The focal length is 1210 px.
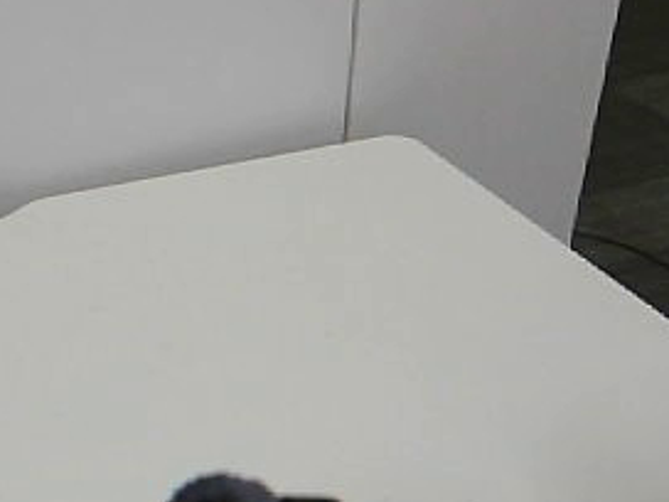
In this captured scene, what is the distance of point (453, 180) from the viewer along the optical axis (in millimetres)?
1197

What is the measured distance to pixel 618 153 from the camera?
3.03 meters

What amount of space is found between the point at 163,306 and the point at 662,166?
2.22m

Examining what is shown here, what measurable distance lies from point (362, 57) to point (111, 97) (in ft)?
0.95

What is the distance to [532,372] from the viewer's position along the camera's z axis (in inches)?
36.13

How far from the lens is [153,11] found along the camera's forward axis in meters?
1.12

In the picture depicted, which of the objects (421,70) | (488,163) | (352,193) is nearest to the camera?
(352,193)

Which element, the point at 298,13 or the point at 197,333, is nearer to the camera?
the point at 197,333

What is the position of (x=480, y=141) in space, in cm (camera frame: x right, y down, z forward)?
(17.4, -13.0, 146.3)

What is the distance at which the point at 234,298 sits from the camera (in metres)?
0.98

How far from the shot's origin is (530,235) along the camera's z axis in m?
1.11

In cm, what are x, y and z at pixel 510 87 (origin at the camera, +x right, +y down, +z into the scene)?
(20.7, -19.3, 145.2)

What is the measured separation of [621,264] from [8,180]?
1.69m

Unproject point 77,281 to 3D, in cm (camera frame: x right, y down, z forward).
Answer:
(-21.3, 2.5, 99.3)

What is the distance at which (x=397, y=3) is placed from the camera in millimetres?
1283

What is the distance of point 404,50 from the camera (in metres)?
1.32

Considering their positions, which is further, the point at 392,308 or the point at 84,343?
the point at 392,308

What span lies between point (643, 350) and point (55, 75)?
1.843 ft

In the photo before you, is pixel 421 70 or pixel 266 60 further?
pixel 421 70

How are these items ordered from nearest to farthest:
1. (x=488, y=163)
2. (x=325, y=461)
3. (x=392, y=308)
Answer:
(x=325, y=461)
(x=392, y=308)
(x=488, y=163)

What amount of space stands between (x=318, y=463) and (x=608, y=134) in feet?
8.05

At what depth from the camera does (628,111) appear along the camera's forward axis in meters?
3.25

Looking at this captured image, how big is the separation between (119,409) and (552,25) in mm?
812
